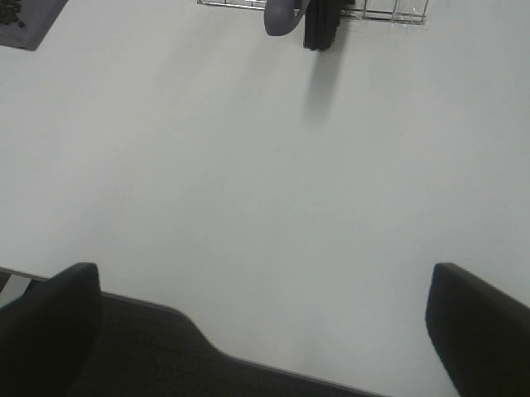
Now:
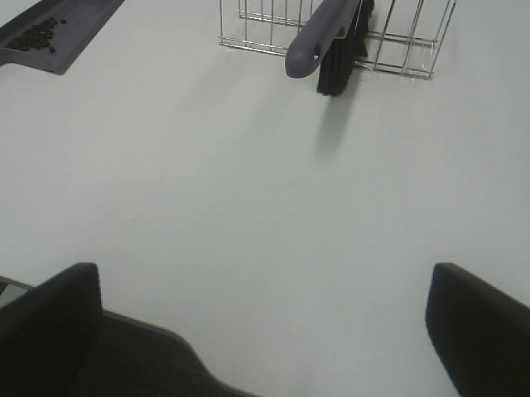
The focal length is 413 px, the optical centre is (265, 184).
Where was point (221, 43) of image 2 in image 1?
[198, 2]
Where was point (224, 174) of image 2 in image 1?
[212, 144]
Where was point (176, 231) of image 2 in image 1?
[168, 207]
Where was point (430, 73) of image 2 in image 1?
[422, 17]
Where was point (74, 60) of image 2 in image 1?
[46, 34]
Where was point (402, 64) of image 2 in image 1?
[393, 10]
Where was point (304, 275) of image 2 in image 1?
[301, 242]
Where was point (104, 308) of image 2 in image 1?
[105, 291]
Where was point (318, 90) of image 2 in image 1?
[305, 45]
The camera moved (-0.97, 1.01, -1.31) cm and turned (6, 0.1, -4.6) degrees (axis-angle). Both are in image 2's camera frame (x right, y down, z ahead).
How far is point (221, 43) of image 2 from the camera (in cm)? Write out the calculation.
In image 1: (198, 2)
Lens distortion: small
Without the rotation = (198, 2) rotated by (-6, -0.1, 4.6) degrees = (212, 47)
Disparity in x = 212 - 221 = -9 px, too small to triangulate
Estimated depth: about 60.8 cm
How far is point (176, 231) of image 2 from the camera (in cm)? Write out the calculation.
In image 1: (168, 207)
Lens distortion: small
Without the rotation = (168, 207) rotated by (-6, -0.1, 4.6) degrees = (163, 243)
Disparity in x = 163 - 176 = -13 px
Pixels from centre = 163 - 265 = -102 px
Depth = (focal length * move right - pixels from centre * move ahead) / disparity = (413 * (-0.97) - (-102) * (-1.31)) / (-13) = (-400.61 - 133.62) / (-13) = -534.23 / (-13) = 41.1 cm
